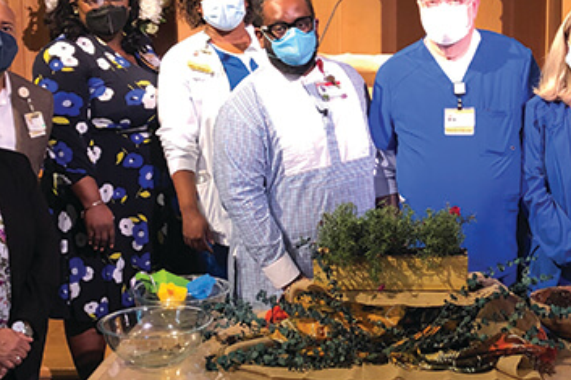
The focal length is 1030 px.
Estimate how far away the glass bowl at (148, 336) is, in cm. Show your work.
Edges: (97, 327), (210, 322)
Real span ≈ 28.5 cm
Span in pixels = √((210 − 97)² + (327 − 322)²) = 113 px
Depth = focal length × real span / span in pixels = 1030 × 28.5 / 113 = 259.8 cm
